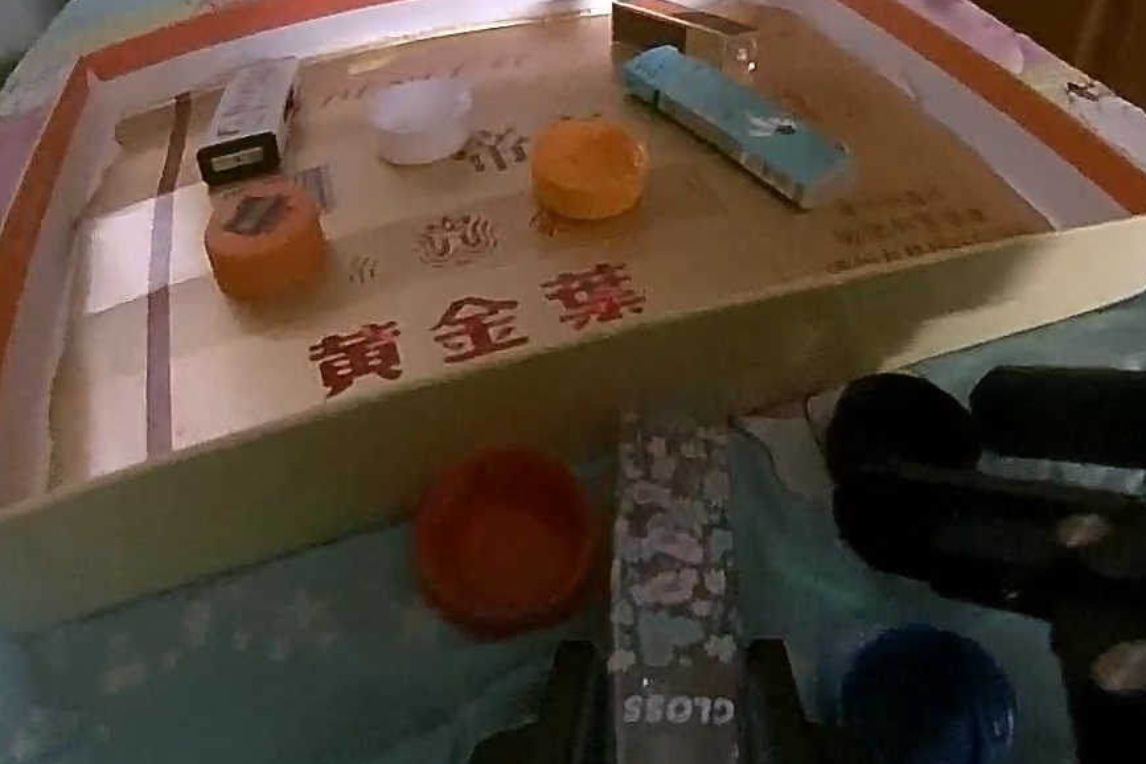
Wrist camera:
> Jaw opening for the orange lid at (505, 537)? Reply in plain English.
3.1 cm, roughly.
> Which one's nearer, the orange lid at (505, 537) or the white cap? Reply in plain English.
The orange lid is nearer.
